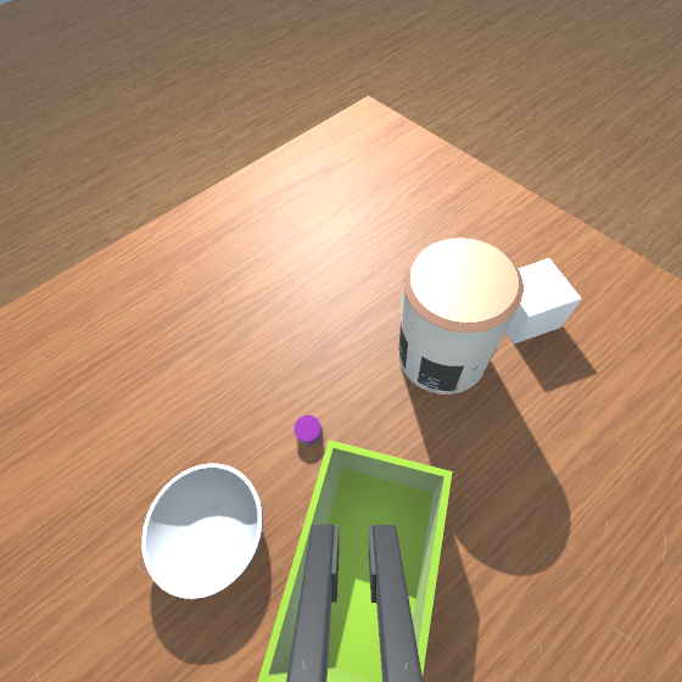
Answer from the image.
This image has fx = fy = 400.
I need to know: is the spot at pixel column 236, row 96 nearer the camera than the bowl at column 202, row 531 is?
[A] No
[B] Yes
A
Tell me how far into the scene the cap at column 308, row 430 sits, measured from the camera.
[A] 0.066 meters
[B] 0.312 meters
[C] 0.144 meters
B
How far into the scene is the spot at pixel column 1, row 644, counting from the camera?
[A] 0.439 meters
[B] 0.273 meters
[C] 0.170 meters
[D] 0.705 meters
B
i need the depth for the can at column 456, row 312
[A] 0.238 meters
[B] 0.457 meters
A
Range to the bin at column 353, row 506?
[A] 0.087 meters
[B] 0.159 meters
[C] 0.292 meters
C
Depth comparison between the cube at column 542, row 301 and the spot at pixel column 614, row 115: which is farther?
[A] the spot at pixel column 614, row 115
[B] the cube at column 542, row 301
A
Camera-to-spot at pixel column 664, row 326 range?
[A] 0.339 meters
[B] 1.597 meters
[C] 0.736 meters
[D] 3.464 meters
A
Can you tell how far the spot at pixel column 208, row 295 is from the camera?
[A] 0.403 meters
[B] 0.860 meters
A
